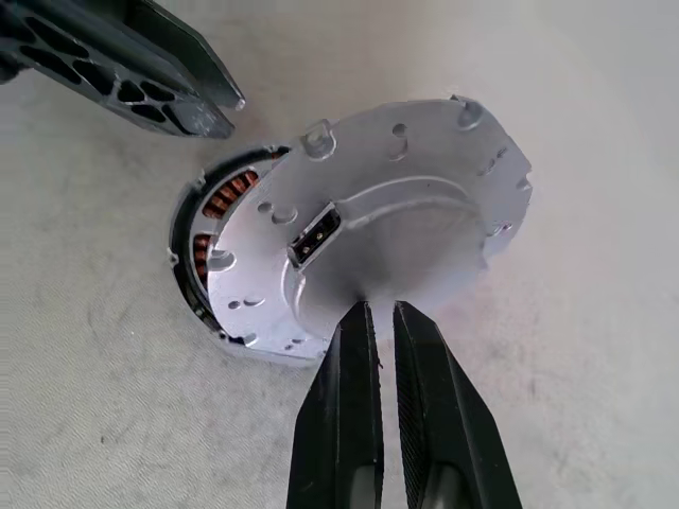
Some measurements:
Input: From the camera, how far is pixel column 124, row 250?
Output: 17.2 cm
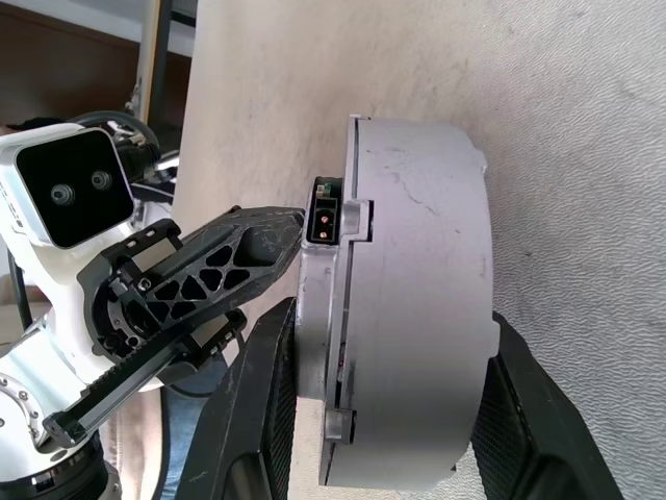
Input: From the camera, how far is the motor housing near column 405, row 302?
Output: 6.8 cm
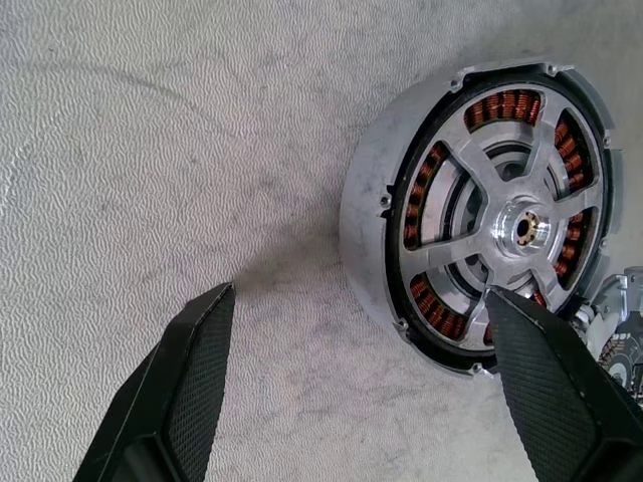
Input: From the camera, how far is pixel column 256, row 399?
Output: 11.8 cm
